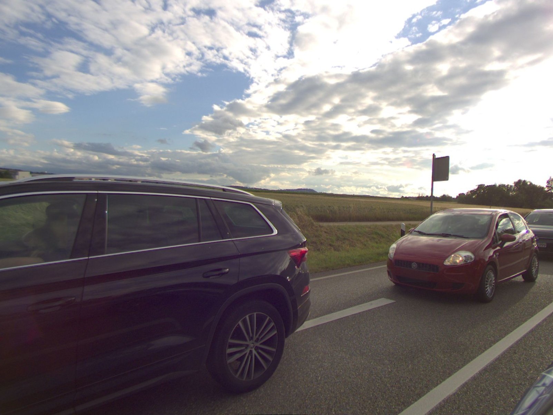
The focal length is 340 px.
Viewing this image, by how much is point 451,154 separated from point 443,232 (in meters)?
9.58

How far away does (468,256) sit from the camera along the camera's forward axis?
5.36 metres

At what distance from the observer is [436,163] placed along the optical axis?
15.0 meters

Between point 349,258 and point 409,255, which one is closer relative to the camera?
point 409,255

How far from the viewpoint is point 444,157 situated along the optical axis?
14.7m

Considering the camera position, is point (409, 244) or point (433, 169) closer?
point (409, 244)

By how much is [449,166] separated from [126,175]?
48.0 feet

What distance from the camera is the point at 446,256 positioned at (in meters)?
5.31

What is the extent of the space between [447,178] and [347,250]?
18.8 feet

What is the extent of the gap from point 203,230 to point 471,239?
4761 millimetres

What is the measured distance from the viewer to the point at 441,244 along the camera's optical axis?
5.65 m

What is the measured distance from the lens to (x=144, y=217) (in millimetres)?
2528

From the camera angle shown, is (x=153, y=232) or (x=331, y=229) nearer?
(x=153, y=232)

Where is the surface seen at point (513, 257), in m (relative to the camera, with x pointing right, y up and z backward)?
(4.16, -0.85, -6.02)

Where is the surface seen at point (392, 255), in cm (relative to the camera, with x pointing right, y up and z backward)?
(214, -85, -632)

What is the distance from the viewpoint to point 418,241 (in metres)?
5.95

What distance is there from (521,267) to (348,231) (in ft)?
28.7

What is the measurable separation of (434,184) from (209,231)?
14231 mm

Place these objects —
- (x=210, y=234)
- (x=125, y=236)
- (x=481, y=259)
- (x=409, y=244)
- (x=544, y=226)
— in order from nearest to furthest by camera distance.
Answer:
(x=125, y=236) < (x=210, y=234) < (x=481, y=259) < (x=409, y=244) < (x=544, y=226)

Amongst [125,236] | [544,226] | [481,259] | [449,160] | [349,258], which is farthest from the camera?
[449,160]

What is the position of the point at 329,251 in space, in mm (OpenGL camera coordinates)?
(1698, -1385, -11103)

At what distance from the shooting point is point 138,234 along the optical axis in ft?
7.95

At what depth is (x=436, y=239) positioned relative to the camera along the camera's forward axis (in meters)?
5.86
